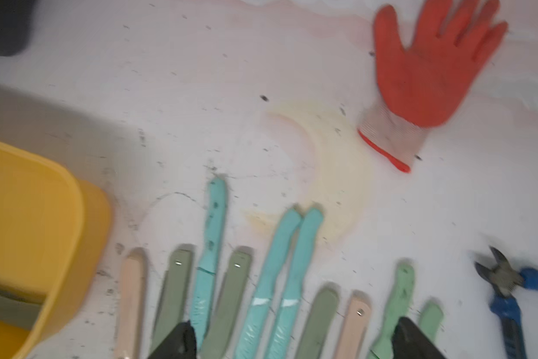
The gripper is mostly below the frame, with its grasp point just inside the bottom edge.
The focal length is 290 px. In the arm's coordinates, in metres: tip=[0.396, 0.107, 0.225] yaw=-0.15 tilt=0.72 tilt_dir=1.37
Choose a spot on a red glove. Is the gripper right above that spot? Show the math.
Red glove: at (431, 65)
Going straight down, the gripper lands at: (283, 282)
Offset right in the picture ≈ 0.162 m
Offset up in the picture ≈ 0.215 m
Picture right, in the arm's axes = (cos(yaw), sin(yaw)) = (cos(-0.15), sin(-0.15)) = (0.989, -0.149)
Picture up, in the arm's axes = (-sin(yaw), cos(yaw)) = (0.149, 0.989)
Move = offset right * picture right + offset up * picture up = 0.162 * (0.989, -0.149) + 0.215 * (0.149, 0.989) = (0.192, 0.188) m
Target = tip + move = (0.396, 0.107) + (0.192, 0.188) = (0.588, 0.295) m
Length of the move = sqrt(0.192^2 + 0.188^2) = 0.269 m
Lined up (within 0.02 m)? 0.269 >= 0.02, so no
